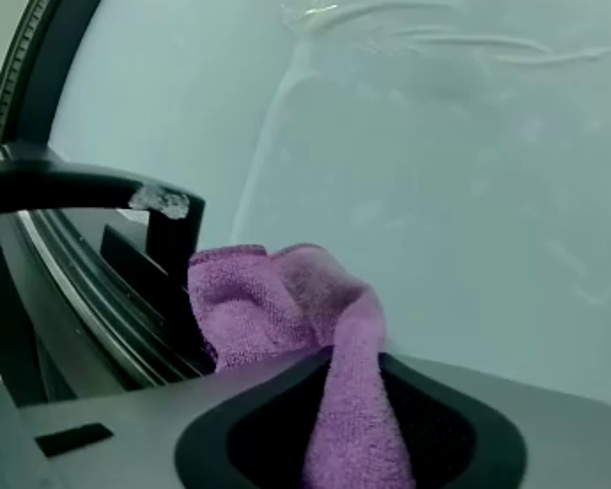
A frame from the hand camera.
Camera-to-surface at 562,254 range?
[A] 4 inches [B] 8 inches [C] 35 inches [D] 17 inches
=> [A]
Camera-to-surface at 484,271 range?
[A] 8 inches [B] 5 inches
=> [B]
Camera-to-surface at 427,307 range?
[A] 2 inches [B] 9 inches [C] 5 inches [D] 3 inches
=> [C]
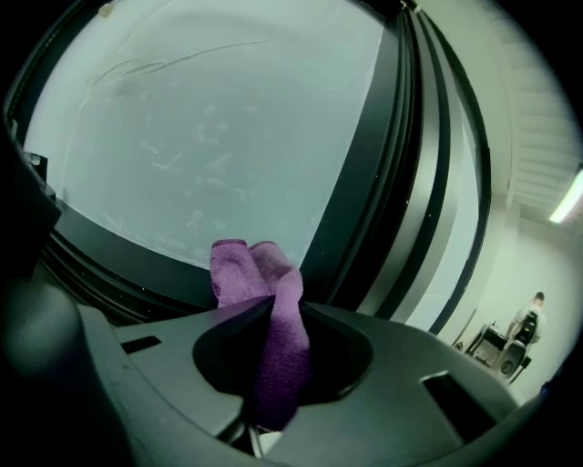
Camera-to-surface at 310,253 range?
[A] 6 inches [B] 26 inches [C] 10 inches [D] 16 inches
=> [A]
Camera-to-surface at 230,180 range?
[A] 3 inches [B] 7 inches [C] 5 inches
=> [C]
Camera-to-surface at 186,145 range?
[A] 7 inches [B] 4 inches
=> [B]
